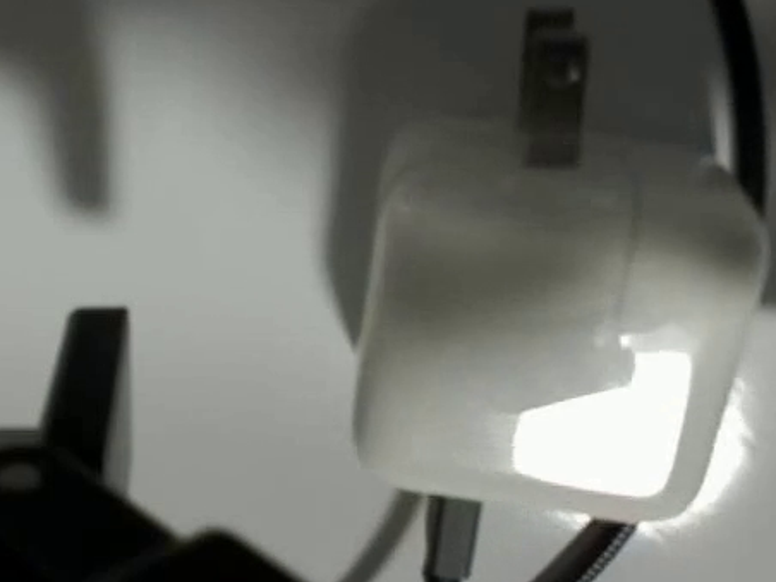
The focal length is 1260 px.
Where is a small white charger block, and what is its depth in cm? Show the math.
Position in the image: (563, 278)
Endpoints: (367, 292), (741, 346)
Apparent size = sqrt((741 - 367)^2 + (346 - 292)^2) = 378 px
Actual size: about 4.5 cm
Distance from the camera = focal length * actual size / apparent size = 1260 * 4.5 / 378 = 15.0 cm
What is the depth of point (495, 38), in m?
0.172
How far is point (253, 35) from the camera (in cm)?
17.6
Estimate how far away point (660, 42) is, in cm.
16.9
